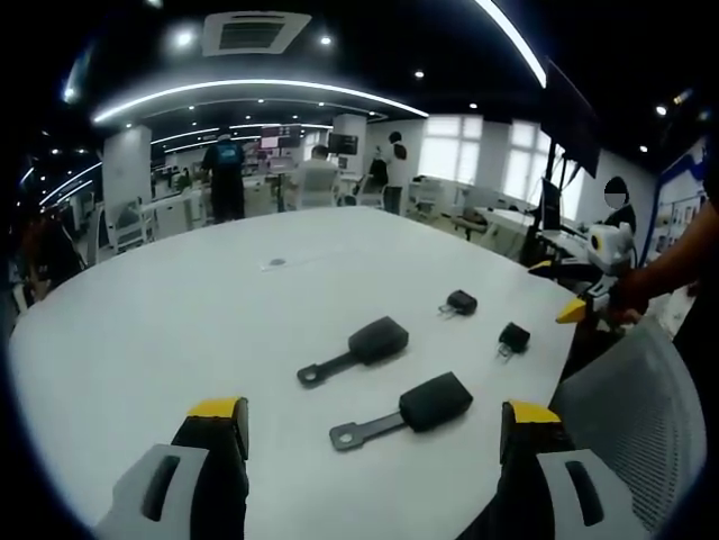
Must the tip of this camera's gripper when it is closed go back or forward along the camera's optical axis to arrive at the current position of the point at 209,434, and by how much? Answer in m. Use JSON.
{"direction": "back", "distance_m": 0.055}

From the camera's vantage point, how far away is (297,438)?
0.201 meters

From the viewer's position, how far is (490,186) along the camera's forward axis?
4.450 meters

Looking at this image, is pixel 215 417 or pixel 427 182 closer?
pixel 215 417

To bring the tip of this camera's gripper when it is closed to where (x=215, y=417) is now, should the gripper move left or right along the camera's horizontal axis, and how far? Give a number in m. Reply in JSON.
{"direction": "left", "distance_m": 0.067}

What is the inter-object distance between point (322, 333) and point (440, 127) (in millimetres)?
6297

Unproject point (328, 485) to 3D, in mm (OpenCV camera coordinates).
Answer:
(-38, 179, 160)

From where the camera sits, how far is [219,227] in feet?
2.683

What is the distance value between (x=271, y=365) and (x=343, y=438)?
138 mm

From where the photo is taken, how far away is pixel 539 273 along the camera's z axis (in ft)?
1.107

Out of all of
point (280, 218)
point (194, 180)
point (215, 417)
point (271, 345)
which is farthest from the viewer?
point (194, 180)

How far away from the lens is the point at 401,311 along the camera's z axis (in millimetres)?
423

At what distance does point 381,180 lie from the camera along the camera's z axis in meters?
3.573

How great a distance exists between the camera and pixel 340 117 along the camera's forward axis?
5204 mm

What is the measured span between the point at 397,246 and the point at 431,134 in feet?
19.363

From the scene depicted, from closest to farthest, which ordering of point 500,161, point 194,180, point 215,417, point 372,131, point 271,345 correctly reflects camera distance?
point 215,417, point 271,345, point 194,180, point 500,161, point 372,131

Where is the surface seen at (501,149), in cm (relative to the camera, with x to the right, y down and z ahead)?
(285.1, -304.2, 397.5)

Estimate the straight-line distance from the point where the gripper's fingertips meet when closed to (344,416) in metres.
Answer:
0.147

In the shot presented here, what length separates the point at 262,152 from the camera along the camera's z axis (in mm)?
2967

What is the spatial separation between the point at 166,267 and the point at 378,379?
0.647m

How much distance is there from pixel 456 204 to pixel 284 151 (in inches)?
144.96

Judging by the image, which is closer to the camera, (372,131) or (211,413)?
(211,413)

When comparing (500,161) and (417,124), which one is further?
(417,124)

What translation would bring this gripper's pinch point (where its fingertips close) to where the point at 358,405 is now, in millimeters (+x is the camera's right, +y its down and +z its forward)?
(-17, 74, 133)

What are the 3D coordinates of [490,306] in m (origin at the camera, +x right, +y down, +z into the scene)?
(0.255, 0.038, 0.464)

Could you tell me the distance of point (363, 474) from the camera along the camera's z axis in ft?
0.575

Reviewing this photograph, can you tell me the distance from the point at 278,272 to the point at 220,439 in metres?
0.484
